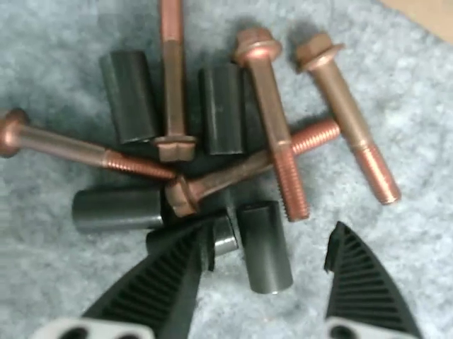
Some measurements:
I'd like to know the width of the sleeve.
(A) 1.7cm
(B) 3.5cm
(A)
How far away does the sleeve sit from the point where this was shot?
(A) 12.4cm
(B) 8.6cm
(A)
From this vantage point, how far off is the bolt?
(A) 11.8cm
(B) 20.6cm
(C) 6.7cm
(A)
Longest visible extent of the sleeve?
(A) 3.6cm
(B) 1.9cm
(A)
